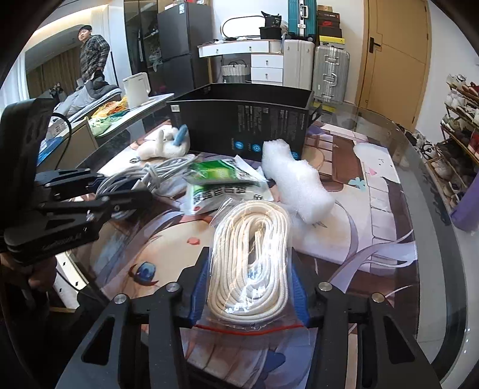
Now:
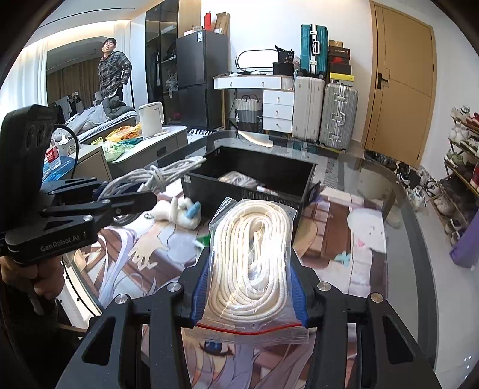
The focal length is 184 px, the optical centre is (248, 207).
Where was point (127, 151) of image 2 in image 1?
[114, 123]
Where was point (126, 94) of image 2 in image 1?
[109, 74]
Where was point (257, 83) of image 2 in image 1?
[244, 48]
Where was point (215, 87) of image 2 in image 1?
[201, 55]
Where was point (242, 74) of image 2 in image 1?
[228, 41]
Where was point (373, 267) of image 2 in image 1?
[391, 195]
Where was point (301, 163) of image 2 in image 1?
[298, 91]
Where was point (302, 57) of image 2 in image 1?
[290, 21]
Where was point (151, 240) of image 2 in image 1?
hidden
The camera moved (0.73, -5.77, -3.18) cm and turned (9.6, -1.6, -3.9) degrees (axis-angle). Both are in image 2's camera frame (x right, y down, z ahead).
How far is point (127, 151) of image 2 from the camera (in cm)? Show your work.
Same point in image 1: (114, 123)
Lens distortion: too large to triangulate
Depth by eye: about 83.5 cm
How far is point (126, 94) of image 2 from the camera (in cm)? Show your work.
Same point in image 1: (109, 74)
Lens distortion: too large to triangulate
Depth by eye: about 232.6 cm
